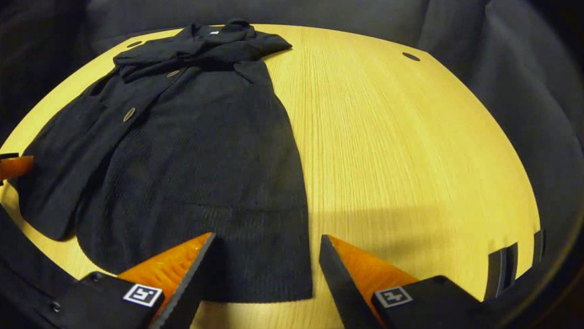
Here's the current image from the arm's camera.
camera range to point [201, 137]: 0.21 m
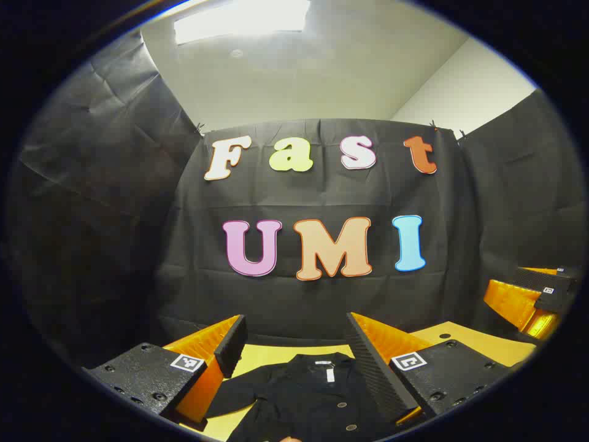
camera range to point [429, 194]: 0.78 m
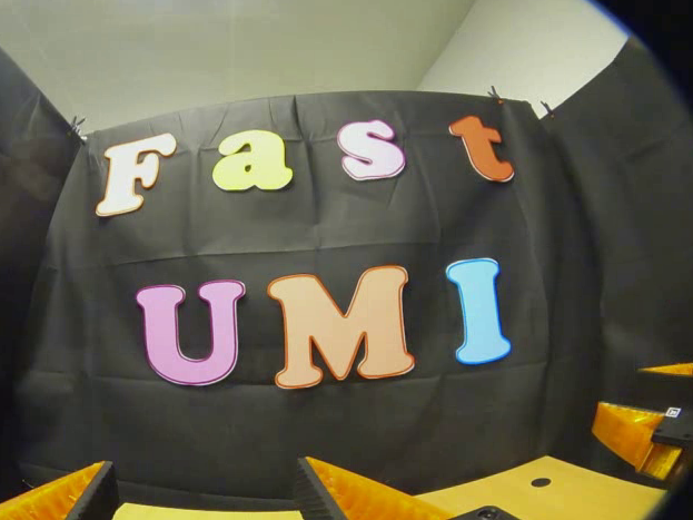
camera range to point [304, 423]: 0.73 m
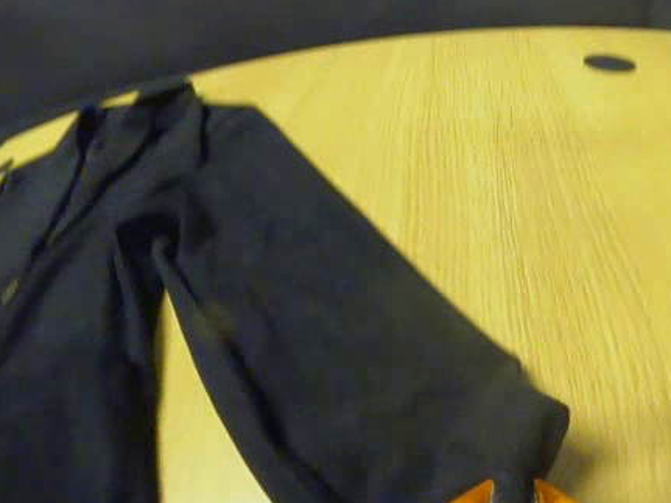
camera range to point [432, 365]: 0.23 m
